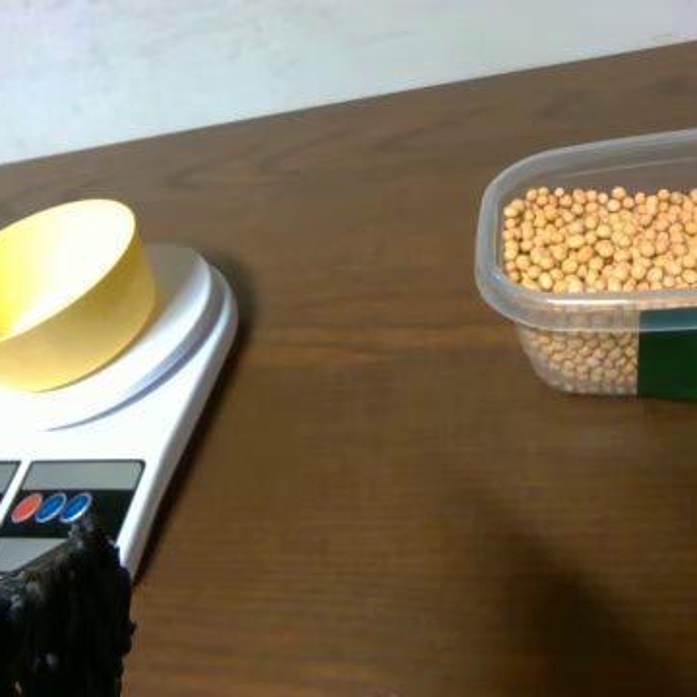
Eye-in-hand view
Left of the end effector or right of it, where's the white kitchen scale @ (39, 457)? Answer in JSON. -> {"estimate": "left"}
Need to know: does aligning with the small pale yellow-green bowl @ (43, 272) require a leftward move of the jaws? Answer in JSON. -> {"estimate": true}
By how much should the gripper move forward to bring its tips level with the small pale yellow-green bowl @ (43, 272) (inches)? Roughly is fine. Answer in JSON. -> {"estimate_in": 11}
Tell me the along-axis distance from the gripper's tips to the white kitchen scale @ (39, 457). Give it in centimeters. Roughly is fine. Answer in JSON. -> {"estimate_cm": 18}
